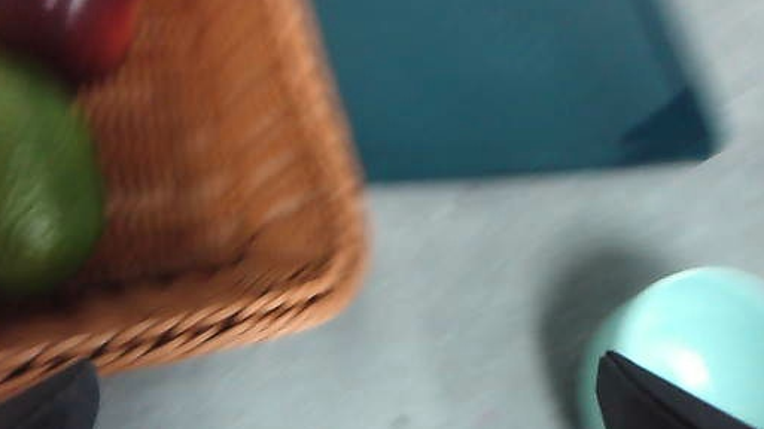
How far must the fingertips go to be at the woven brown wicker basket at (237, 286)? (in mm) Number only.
139
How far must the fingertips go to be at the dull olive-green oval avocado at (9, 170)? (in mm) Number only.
159
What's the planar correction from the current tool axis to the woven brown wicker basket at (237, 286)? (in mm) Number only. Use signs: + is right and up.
-44, -45
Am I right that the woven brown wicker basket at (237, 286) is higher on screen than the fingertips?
yes
